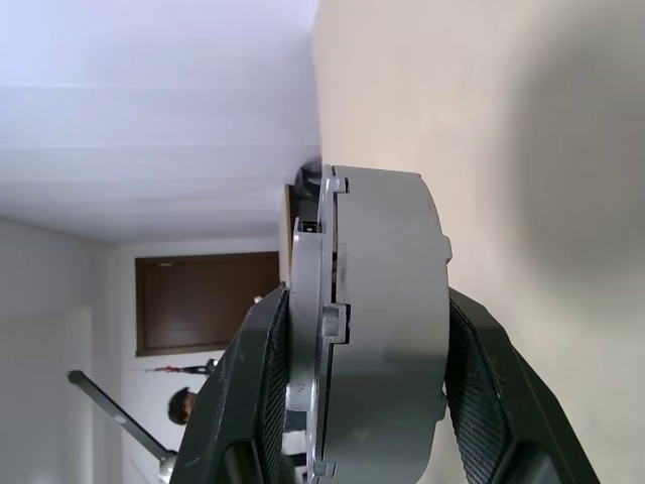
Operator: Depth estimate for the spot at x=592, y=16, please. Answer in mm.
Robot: The spot at x=592, y=16 sits about 132mm away.
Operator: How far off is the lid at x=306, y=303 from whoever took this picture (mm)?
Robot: The camera is 85mm from the lid at x=306, y=303.
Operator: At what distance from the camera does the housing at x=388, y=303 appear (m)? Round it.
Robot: Around 0.08m.
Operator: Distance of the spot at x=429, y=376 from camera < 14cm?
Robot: Yes
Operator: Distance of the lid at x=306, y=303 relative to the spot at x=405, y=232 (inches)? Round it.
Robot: 1in
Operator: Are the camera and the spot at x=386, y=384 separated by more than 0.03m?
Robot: Yes
